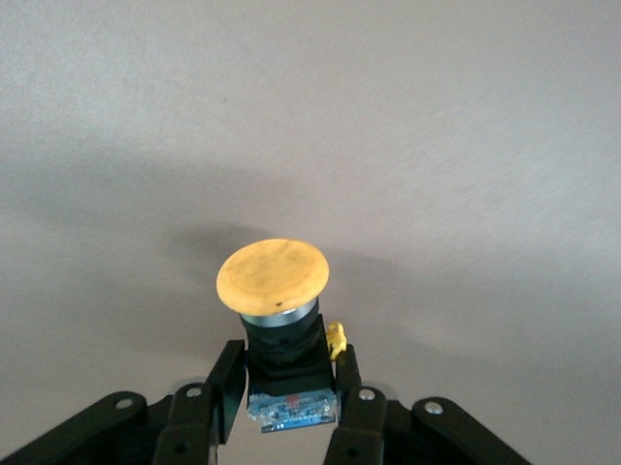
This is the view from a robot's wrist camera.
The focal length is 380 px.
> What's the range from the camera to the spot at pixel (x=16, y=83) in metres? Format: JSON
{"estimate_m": 0.178}
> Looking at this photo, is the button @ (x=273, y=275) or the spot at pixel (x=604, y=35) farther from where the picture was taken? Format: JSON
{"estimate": "spot at pixel (x=604, y=35)"}
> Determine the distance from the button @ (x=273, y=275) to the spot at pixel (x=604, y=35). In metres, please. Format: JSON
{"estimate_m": 0.187}
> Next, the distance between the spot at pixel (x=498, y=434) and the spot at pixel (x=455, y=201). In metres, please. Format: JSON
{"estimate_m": 0.129}
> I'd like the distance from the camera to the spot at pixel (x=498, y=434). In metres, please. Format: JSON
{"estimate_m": 0.202}
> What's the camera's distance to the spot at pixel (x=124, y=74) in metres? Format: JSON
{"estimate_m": 0.177}
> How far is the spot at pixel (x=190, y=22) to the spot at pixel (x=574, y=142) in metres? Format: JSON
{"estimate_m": 0.191}
